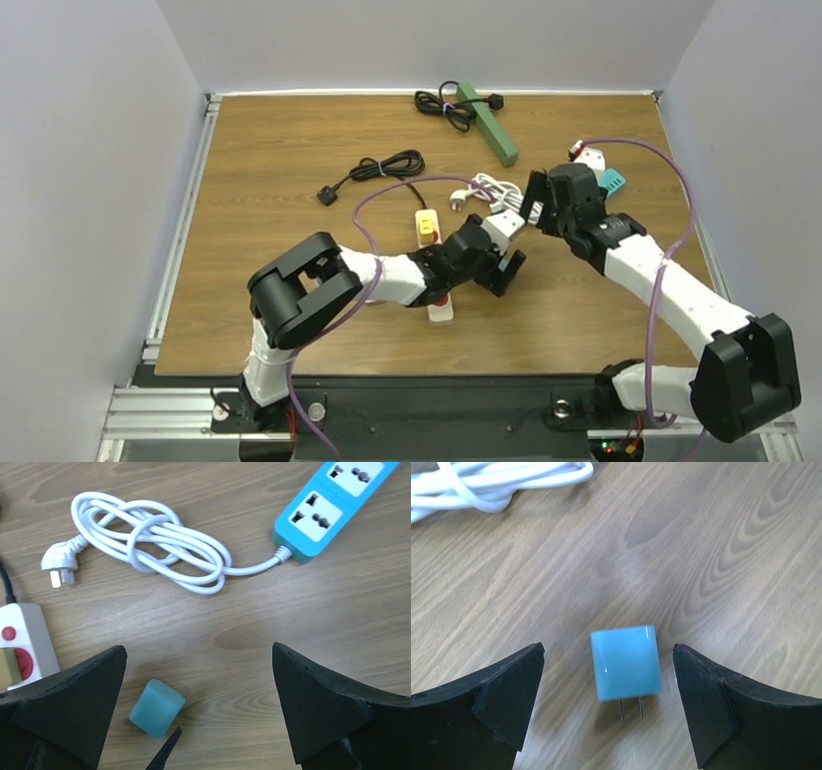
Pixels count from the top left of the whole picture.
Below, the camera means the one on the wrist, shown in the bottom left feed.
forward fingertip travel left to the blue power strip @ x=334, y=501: 13.4cm
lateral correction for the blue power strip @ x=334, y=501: Right
